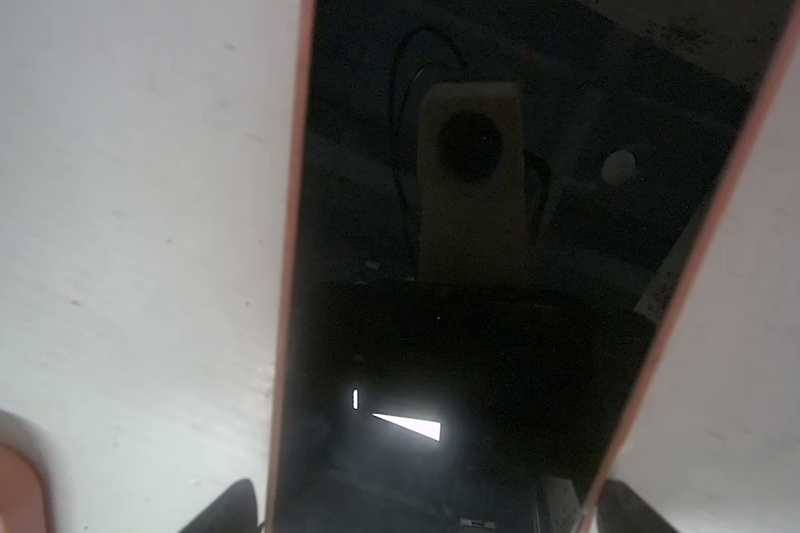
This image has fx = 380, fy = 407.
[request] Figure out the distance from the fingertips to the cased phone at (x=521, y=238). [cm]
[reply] 6.5 cm
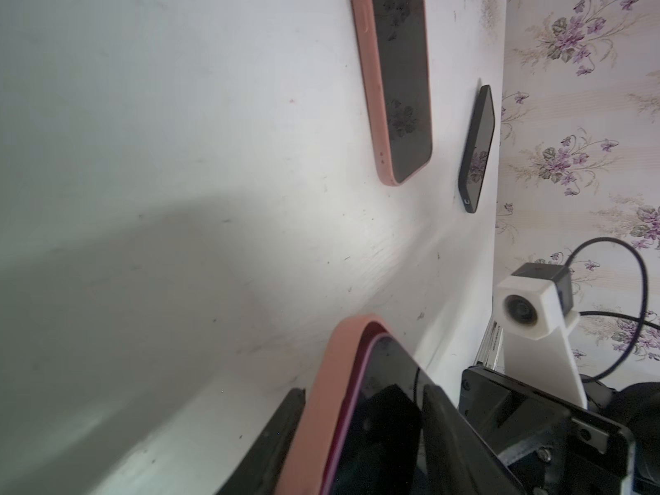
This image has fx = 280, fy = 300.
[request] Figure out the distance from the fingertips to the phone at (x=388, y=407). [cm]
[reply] 1.3 cm
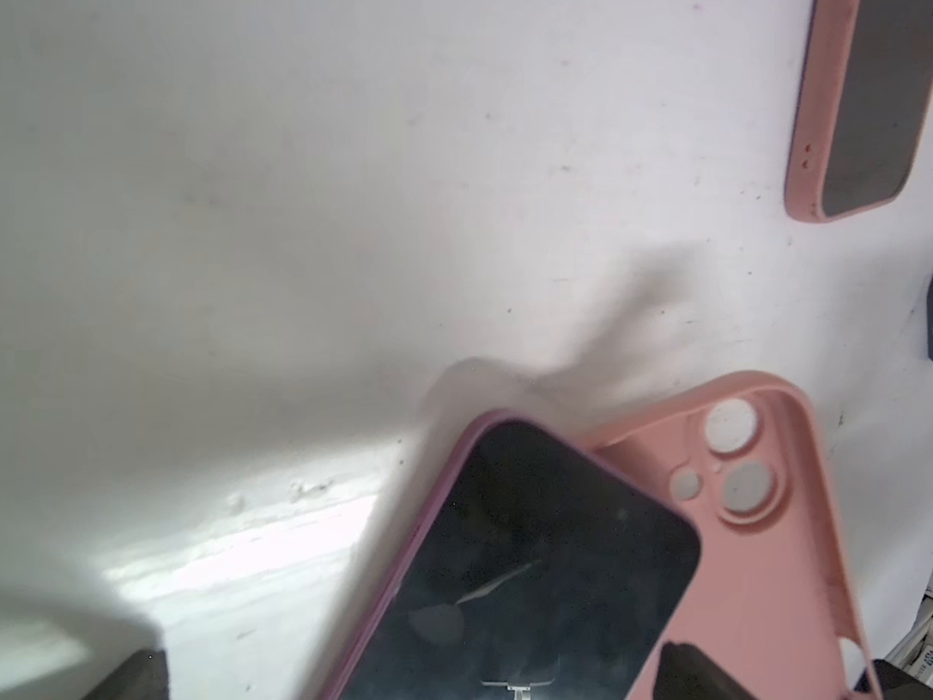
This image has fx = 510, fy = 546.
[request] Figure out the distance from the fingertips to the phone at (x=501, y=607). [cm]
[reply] 3.5 cm
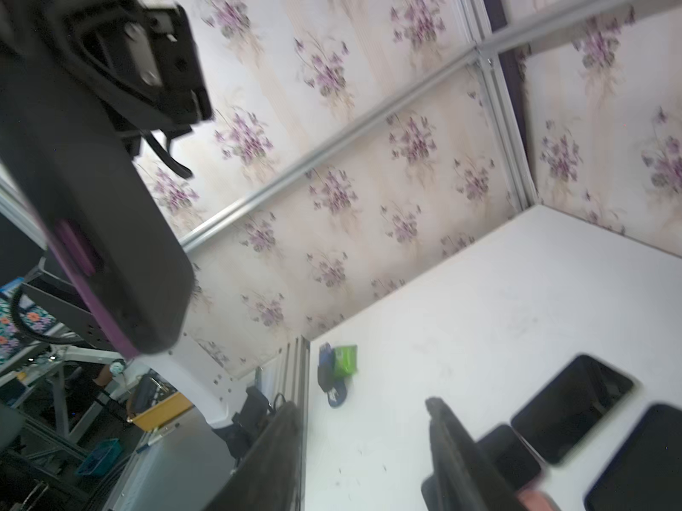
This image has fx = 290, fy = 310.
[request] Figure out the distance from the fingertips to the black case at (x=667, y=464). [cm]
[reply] 40.3 cm
